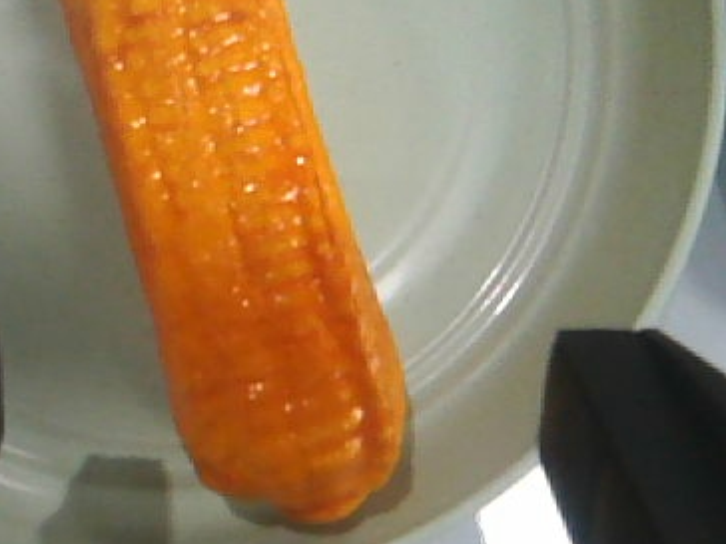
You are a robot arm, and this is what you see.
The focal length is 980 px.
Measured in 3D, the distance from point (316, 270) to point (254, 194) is 0.6 inches.
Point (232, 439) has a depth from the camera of 6.2 inches.
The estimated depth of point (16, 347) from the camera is 7.2 inches.
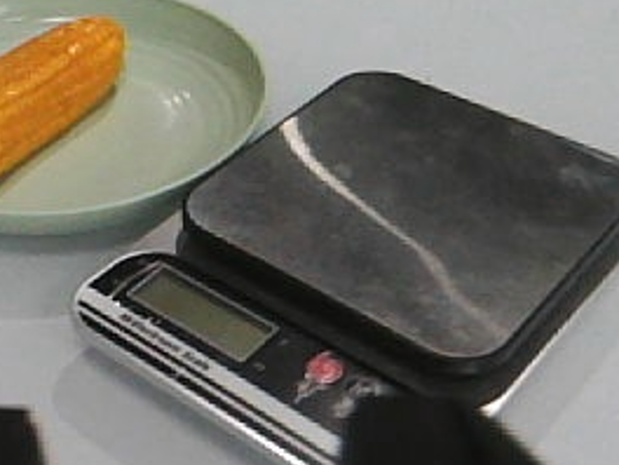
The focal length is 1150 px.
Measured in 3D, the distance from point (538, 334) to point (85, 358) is 6.4 inches.
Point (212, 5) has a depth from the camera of 25.5 inches.
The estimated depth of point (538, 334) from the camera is 16.2 inches.
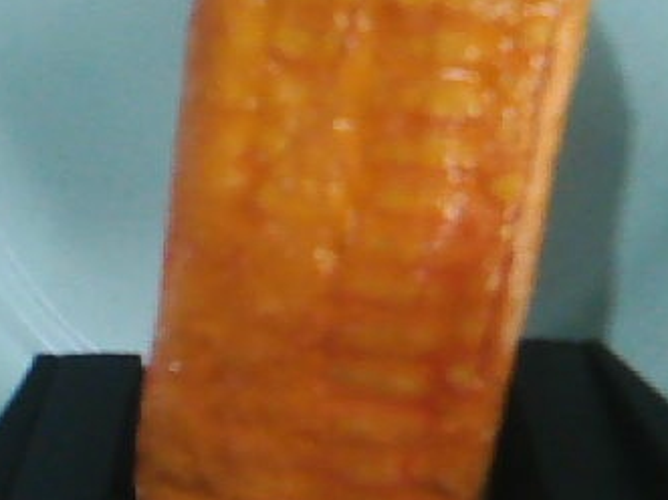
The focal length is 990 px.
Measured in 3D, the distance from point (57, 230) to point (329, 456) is 4.5 inches.
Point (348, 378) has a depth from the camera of 3.6 inches.
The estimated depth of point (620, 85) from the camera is 6.6 inches.
